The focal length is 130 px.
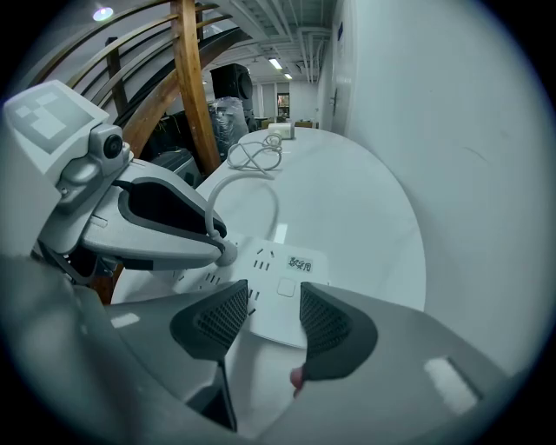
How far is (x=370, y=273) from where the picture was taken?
140 millimetres

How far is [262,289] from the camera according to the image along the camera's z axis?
4.39 inches

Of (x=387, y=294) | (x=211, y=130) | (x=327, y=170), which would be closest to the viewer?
(x=387, y=294)

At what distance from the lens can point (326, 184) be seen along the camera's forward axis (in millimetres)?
272

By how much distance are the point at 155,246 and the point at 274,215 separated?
0.170 metres

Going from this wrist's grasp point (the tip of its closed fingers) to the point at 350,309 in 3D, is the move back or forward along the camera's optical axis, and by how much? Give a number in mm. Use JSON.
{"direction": "back", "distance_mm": 54}

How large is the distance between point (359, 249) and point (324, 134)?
2.272 feet

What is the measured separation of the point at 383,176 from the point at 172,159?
115.9cm

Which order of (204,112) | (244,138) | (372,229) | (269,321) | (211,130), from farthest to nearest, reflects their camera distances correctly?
(211,130) > (204,112) > (244,138) > (372,229) > (269,321)

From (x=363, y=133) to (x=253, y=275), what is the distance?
74.8cm

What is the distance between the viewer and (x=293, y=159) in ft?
1.221

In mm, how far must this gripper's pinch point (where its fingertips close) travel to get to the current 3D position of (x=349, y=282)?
101

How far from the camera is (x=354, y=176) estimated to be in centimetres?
29.7

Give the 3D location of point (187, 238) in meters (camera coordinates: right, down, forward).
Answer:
(-0.065, 0.013, 0.085)

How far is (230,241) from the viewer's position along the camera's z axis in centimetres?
15.0

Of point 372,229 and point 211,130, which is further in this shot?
point 211,130

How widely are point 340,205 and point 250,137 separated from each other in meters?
0.612

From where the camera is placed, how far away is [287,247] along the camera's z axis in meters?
0.140

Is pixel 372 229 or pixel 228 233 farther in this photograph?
pixel 372 229

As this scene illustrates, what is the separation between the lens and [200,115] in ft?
2.763

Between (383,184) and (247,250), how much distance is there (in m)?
0.347

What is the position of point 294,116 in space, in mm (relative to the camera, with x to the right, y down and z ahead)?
(737, -4070, 4349)

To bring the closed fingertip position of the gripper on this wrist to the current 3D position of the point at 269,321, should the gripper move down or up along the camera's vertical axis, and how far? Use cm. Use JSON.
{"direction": "down", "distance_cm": 3.1}

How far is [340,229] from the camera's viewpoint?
18.9 cm

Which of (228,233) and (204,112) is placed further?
(204,112)

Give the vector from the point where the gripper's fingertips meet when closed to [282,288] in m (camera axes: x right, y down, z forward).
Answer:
(0.013, 0.009, 0.005)

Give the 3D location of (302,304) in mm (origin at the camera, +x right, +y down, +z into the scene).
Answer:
(21, 68, 95)
